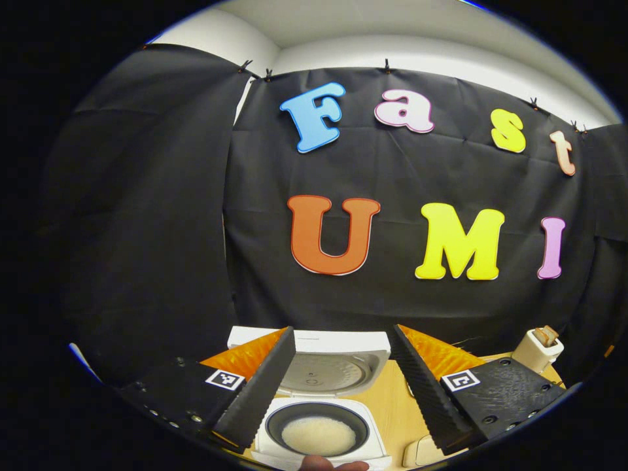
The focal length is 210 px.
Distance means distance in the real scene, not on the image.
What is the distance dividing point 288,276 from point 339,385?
484 mm

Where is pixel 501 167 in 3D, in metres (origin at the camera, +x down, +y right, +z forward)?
(-0.289, 0.650, 0.479)

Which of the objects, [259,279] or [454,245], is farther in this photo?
[259,279]

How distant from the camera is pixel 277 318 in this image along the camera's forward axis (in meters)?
0.745

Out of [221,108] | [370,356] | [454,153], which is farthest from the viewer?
[221,108]

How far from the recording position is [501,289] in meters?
0.513

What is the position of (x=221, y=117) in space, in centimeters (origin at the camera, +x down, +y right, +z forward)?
(-50.3, -38.1, 62.4)

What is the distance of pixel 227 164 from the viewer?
0.733 metres

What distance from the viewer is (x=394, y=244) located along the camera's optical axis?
2.071ft

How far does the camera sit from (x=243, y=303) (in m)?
0.778

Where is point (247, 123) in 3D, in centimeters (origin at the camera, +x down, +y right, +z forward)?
(-51.1, -29.5, 71.5)

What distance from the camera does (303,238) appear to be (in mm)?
710

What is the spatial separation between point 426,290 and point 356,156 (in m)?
0.569

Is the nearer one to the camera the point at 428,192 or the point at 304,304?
the point at 428,192

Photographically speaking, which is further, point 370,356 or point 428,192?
point 428,192

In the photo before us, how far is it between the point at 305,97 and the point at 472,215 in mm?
798

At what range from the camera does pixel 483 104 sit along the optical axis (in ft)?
1.495

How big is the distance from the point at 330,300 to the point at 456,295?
443 mm

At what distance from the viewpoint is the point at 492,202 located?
0.516 meters

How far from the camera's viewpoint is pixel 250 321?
779 millimetres

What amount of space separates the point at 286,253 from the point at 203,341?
51.9 cm

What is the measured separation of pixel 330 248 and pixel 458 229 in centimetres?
44.3

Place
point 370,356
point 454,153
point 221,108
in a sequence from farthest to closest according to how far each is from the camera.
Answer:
point 221,108, point 454,153, point 370,356
